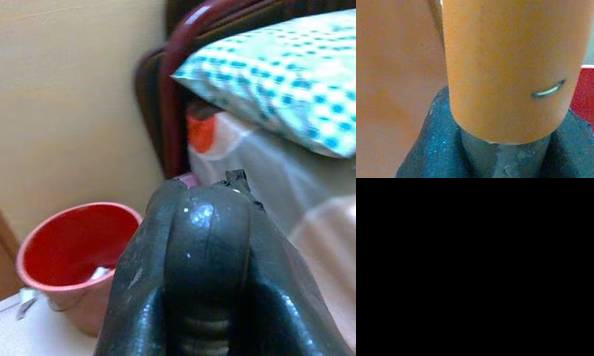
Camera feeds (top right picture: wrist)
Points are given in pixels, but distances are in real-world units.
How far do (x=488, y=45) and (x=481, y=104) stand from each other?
0.01 meters

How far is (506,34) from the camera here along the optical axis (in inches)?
2.22

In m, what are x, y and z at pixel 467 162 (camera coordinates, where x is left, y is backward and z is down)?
(0.002, -0.068, 0.016)

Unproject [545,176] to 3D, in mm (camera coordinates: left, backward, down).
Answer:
(-17, -72, 21)

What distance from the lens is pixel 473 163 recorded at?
68 mm

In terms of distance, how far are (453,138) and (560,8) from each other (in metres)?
0.04

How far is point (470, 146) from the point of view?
65 millimetres

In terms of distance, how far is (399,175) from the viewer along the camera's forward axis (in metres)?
0.06

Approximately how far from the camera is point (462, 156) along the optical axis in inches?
2.62

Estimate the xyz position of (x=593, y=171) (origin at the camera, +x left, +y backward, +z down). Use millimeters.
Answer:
(-24, -62, 16)

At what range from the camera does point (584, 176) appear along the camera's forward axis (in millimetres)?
60

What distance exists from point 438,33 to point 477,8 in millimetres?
601

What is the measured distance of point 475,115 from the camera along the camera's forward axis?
5.9cm

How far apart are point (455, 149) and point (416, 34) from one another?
0.59 m

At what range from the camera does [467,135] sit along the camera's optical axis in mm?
64

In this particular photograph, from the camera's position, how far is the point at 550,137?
0.229 feet
